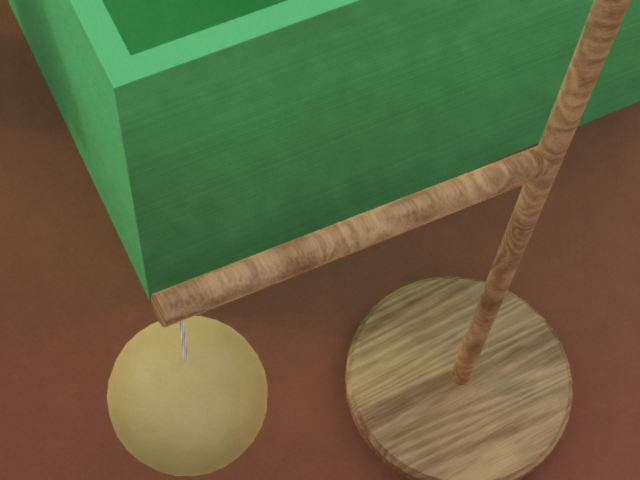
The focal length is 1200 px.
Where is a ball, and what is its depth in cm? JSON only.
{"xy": [187, 397], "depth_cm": 47.0}
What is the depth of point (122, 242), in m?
0.744
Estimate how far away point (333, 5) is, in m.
0.564
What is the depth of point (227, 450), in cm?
48.3
